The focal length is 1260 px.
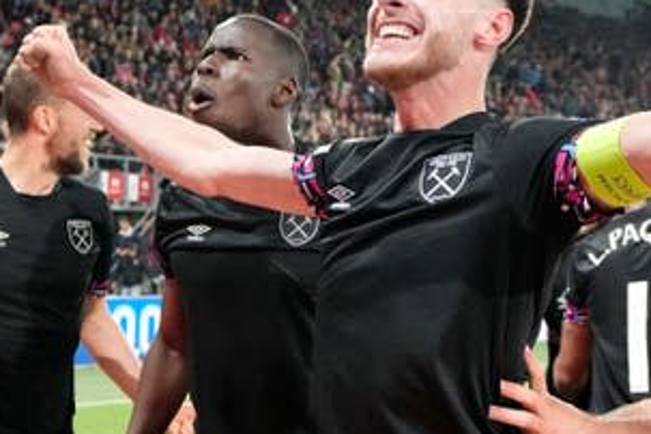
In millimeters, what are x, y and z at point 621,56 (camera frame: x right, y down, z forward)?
(9022, -4880, 38005)

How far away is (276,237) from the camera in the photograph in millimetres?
3301

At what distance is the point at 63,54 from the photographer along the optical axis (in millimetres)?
2732

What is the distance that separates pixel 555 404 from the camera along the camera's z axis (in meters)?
2.00

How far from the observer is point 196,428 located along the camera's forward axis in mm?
3387

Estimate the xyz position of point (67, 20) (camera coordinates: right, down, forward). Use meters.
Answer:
(-4.62, -3.53, 23.27)

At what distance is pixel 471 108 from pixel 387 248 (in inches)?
13.4

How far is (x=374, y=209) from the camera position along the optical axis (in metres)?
2.27

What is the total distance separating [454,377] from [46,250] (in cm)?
219

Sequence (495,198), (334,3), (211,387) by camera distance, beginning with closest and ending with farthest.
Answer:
(495,198) → (211,387) → (334,3)

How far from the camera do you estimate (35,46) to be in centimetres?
273

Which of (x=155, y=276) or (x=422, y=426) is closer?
(x=422, y=426)

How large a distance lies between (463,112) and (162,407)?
5.75 ft

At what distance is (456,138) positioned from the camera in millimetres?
2269

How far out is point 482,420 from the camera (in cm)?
213

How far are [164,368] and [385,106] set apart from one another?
80.6 feet

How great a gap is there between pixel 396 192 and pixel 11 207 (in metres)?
2.06

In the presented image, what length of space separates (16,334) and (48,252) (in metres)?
0.27

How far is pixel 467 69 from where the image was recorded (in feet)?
7.69

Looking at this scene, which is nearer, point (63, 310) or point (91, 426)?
point (63, 310)

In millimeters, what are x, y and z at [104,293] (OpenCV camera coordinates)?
(-742, 258, 4306)

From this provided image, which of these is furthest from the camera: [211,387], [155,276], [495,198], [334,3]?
[334,3]
